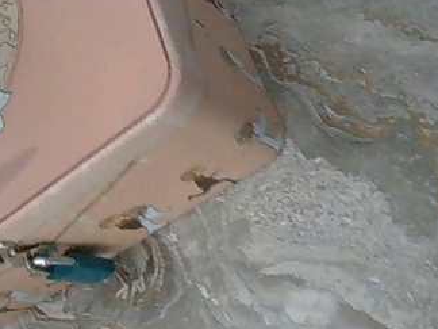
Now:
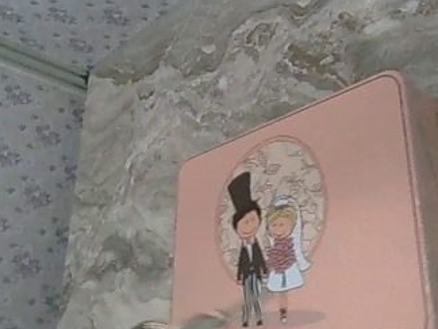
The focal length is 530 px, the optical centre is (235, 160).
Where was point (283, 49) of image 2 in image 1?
out of view
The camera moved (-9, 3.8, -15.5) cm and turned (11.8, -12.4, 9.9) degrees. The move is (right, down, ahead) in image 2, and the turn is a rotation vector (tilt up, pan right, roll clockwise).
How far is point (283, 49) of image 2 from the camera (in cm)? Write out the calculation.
In image 1: out of view, so can't triangulate
Estimated depth ≈ 57.7 cm
